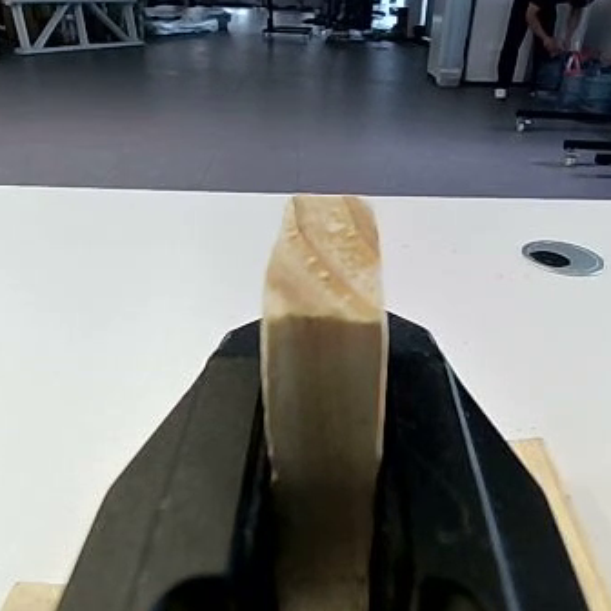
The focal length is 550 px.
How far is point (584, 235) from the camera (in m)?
0.454
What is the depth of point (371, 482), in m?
0.063
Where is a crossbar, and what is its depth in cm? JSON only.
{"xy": [324, 406], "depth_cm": 6.0}
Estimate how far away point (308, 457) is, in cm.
6.2
